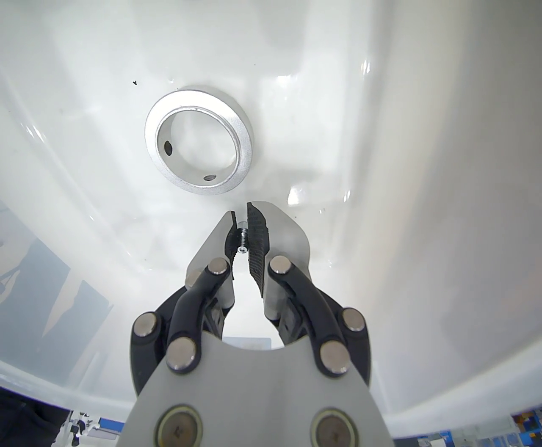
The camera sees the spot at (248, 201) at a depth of 0.127 m.
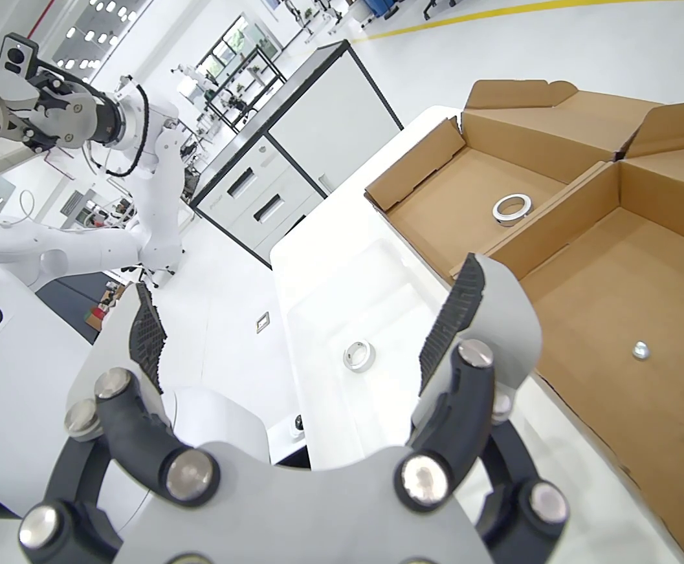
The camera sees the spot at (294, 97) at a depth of 0.924 m.
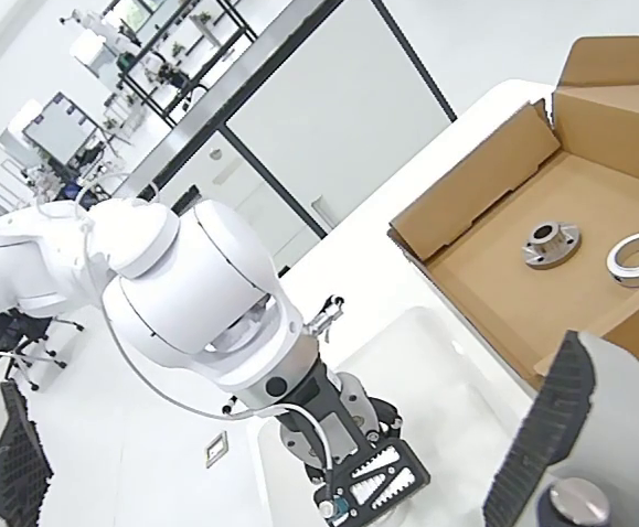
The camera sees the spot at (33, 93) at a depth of 5.522 m.
